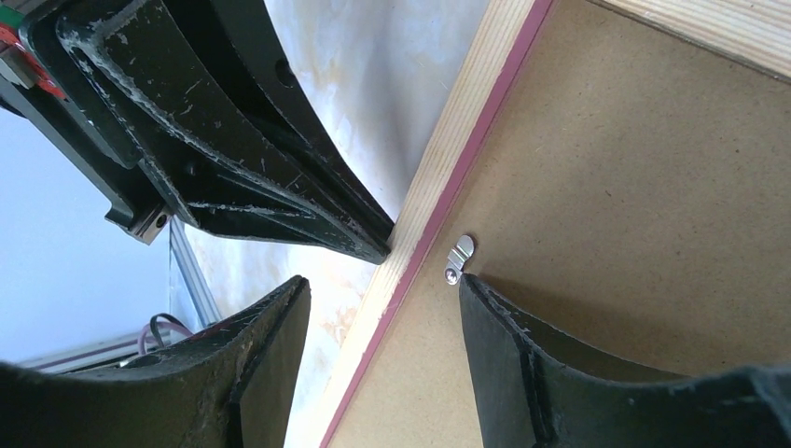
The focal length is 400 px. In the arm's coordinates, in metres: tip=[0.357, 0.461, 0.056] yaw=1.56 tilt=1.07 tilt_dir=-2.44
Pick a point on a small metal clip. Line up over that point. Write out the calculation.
Small metal clip: pixel (463, 251)
Going straight down, the gripper lands at: (435, 271)
Offset right in the picture ≈ 0.016 m
Offset up in the picture ≈ 0.011 m
Picture right, in the arm's axes = (cos(yaw), sin(yaw)) = (cos(1.56), sin(1.56)) = (0.011, 1.000)
Picture up, in the arm's axes = (-sin(yaw), cos(yaw)) = (-1.000, 0.011)
Move = offset right × picture right + offset up × picture up = 0.016 × (0.011, 1.000) + 0.011 × (-1.000, 0.011) = (-0.011, 0.016) m
New position = tip + move = (0.357, 0.461) + (-0.011, 0.016) = (0.346, 0.477) m
Distance to move = √((-0.011)² + 0.016²) = 0.019 m
Lined up to begin with (within 0.02 m)? 0.019 < 0.02, so yes
